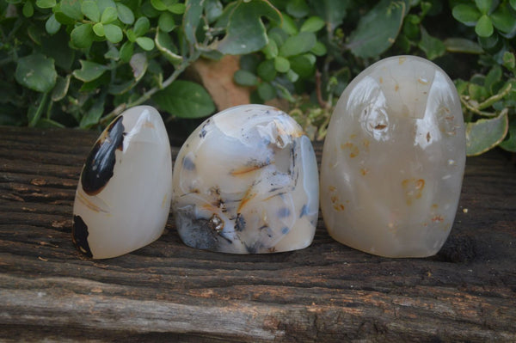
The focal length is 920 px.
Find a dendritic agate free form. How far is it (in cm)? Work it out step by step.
Location: (395, 159)
Edges: (381, 254), (408, 56)
Size in pixels = √((408 − 381)² + (254 − 56)²) = 200 px
Real size ≈ 10.0 cm
Distance = focal length × real size / size in pixels = 920 × 10.0 / 200 = 46.0 cm
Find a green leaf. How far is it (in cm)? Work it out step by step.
Location: (185, 100)
Edges: (154, 95), (214, 105)
Size in pixels = √((214 − 154)² + (105 − 95)²) = 61 px
Real size ≈ 4.0 cm
Distance = focal length × real size / size in pixels = 920 × 4.0 / 61 = 60.3 cm
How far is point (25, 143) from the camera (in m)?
0.560
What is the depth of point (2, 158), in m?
0.536
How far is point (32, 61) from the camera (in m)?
0.567
